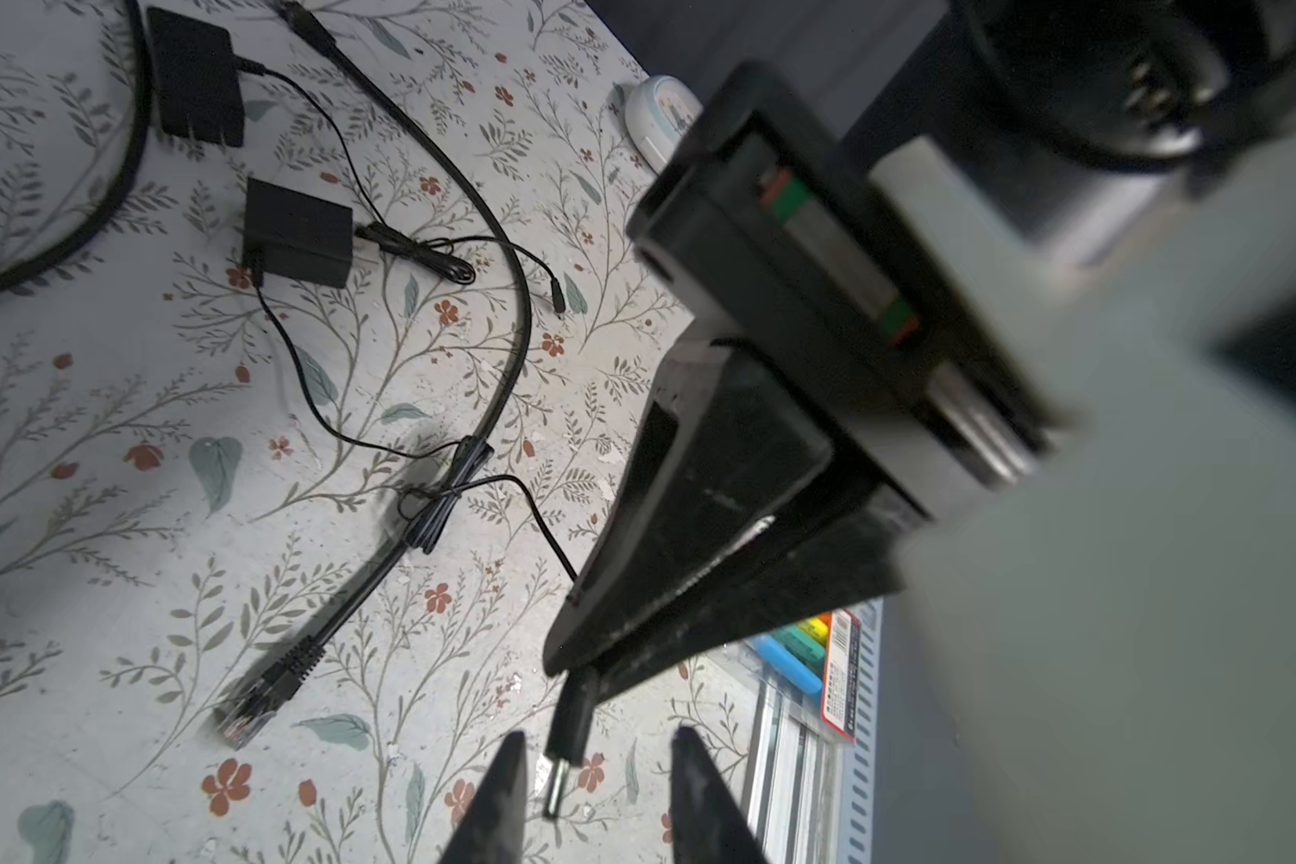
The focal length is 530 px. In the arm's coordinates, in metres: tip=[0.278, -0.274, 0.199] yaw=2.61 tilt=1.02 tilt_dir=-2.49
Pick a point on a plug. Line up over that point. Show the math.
Plug: at (570, 721)
Spot straight below the gripper: (566, 761)
Offset right in the image ≈ 0.002 m
Offset up in the image ≈ 0.007 m
Image right, in the arm's axes = (cos(yaw), sin(yaw)) = (cos(2.61), sin(2.61)) = (-0.862, 0.507)
Image up, in the arm's axes = (-sin(yaw), cos(yaw)) = (-0.507, -0.862)
Move = offset right × image right + offset up × image up = 0.002 × (-0.862, 0.507) + 0.007 × (-0.507, -0.862) = (-0.005, -0.005) m
Goal = tip + move = (0.278, -0.274) + (-0.005, -0.005) = (0.273, -0.279) m
Length of the move = √((-0.005)² + (-0.005)²) = 0.007 m
Lined up already (within 0.02 m)? 0.007 < 0.02, so yes
